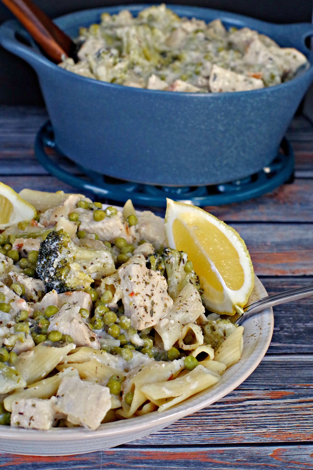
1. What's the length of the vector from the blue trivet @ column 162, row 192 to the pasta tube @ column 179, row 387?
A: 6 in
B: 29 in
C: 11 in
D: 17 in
C: 11 in
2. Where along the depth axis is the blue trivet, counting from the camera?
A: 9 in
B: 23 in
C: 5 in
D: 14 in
B: 23 in
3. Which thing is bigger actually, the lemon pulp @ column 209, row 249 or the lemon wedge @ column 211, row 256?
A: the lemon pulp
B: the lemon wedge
B: the lemon wedge
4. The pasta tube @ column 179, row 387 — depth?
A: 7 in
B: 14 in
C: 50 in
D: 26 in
B: 14 in
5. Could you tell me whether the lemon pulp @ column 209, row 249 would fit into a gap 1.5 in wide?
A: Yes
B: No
A: Yes
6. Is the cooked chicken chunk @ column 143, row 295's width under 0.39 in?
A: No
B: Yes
A: No
